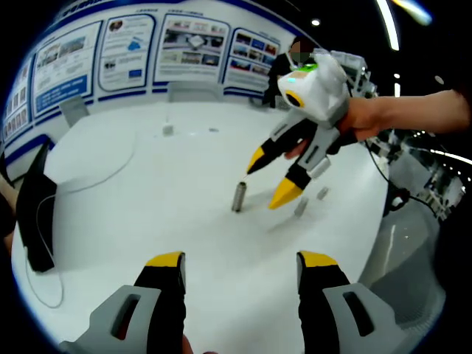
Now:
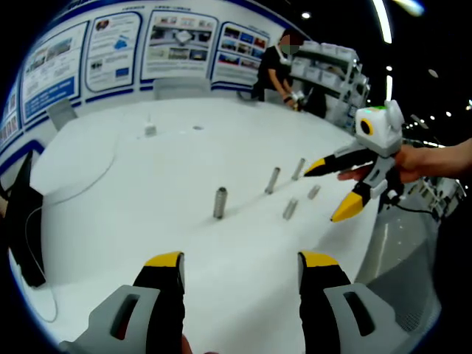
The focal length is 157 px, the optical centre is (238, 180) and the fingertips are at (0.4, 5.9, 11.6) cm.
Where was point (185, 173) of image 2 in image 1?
[203, 170]
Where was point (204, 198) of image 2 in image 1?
[219, 194]
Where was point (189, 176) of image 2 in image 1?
[207, 173]
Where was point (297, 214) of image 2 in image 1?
[307, 212]
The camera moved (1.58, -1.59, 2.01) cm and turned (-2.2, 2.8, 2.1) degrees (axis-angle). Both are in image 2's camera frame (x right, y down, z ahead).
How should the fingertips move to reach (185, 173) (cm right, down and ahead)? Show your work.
In image 1: (203, 170)
Lens distortion: small
Without the rotation = (203, 170) rotated by (2.2, -2.8, -2.1) degrees = (194, 165)
Disparity in x = 194 − 185 = 9 px, too small to triangulate
Estimated depth ≈ 30.8 cm
Right of the camera ≈ -10.9 cm
Down from the camera ≈ -1.4 cm
From the fingertips = (right, down, depth) − fingertips = (-10.9, -1.4, 30.8) − (0.4, 5.9, 11.6) = (-11.3, -7.3, 19.2) cm
Between the fingers? no
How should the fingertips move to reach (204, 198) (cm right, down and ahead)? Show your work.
In image 1: (219, 194)
Lens distortion: small
Without the rotation = (219, 194) rotated by (2.2, -2.8, -2.1) degrees = (212, 189)
Disparity in y = 189 − 198 = -9 px, too small to triangulate
Estimated depth ≈ 26.6 cm
Right of the camera = (x − centre x) × depth ÷ focal length = (204 − 238) × 26.6 ÷ 157 = -5.8 cm
Down from the camera = (y − centre y) × depth ÷ focal length = (198 − 180) × 26.6 ÷ 157 = 3.0 cm
From the fingertips = (right, down, depth) − fingertips = (-5.8, 3.0, 26.6) − (0.4, 5.9, 11.6) = (-6.2, -2.9, 15.0) cm
Between the fingers? no
